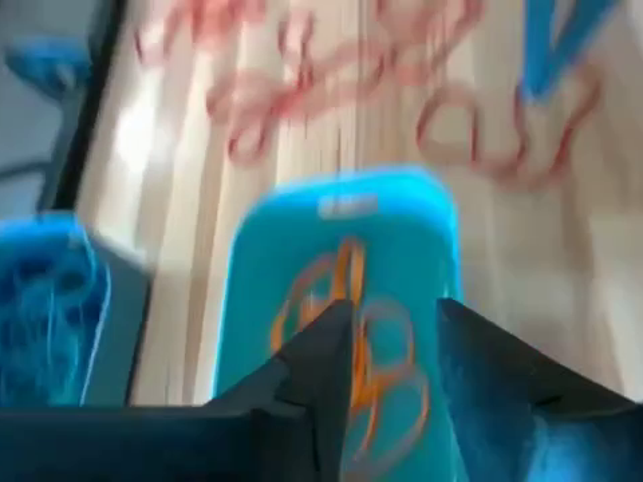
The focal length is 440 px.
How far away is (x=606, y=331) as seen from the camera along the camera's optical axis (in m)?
0.18

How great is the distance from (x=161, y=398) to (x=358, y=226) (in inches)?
6.27

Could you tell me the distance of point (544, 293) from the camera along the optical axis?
0.20 meters

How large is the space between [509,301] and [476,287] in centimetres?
1.7

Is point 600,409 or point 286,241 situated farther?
point 286,241

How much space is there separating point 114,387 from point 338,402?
0.23 m

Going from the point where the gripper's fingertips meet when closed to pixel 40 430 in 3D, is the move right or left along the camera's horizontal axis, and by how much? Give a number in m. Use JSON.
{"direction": "left", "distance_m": 0.042}

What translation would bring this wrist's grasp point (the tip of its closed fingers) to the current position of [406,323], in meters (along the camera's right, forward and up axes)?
(0.024, 0.109, -0.022)

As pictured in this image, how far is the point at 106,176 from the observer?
0.37m

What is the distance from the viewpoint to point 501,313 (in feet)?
0.66

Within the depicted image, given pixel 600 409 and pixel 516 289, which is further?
pixel 516 289

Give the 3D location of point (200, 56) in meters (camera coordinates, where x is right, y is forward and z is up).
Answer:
(-0.100, 0.372, 0.154)

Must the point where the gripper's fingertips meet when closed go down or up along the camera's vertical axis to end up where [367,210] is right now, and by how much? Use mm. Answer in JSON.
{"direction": "up", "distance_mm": 35}

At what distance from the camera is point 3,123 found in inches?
87.27

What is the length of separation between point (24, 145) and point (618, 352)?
2.45 m

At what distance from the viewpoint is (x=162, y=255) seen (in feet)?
1.01

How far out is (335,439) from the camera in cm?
7.6

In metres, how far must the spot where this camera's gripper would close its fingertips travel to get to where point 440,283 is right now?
0.12

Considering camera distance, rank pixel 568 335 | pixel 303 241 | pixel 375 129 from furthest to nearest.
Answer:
pixel 375 129 > pixel 303 241 > pixel 568 335

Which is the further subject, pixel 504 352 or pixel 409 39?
pixel 409 39

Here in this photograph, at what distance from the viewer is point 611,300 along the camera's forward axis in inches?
7.22

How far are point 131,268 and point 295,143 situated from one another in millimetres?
132

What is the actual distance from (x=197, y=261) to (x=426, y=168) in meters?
0.16

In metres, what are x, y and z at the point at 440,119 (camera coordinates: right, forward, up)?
(0.071, 0.254, 0.072)

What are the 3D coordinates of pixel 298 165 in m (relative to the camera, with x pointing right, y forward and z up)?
(-0.015, 0.287, 0.049)

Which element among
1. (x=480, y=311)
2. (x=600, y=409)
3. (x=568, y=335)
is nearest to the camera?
(x=600, y=409)

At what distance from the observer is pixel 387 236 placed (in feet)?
0.75
